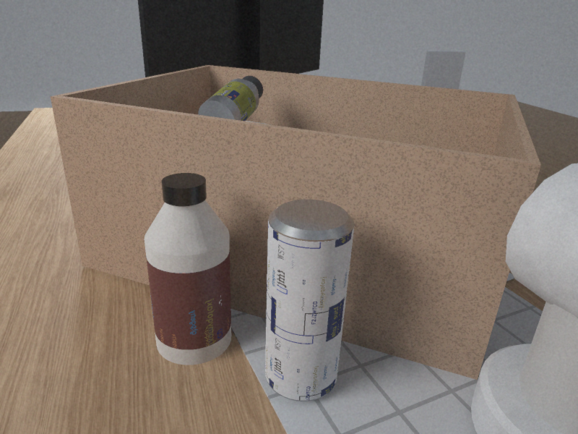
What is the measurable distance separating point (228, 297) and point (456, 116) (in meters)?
0.337

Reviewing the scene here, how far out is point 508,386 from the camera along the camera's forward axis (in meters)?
0.286

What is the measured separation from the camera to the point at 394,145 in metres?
0.291

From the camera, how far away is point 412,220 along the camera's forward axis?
306mm

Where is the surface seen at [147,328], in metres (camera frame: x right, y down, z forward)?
(-0.120, 0.094, 0.378)

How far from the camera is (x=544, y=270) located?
24.1 cm

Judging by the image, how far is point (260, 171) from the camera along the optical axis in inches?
13.21

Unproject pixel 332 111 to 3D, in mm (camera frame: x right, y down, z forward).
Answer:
(55, -132, 557)

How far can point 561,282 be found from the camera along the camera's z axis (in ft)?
0.761

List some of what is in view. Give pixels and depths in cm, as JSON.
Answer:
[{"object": "can", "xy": [306, 296], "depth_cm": 27.0}, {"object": "bottle", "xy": [234, 100], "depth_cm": 46.5}]

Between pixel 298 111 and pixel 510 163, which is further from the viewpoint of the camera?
pixel 298 111

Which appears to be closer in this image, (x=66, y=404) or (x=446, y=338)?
(x=66, y=404)

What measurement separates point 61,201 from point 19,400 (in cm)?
35.0

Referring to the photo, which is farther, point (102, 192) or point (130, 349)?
point (102, 192)

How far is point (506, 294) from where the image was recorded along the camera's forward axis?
441 millimetres

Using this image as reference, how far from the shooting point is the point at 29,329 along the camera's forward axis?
0.371m

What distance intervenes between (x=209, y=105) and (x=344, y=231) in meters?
0.258

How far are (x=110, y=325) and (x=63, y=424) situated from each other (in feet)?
0.323
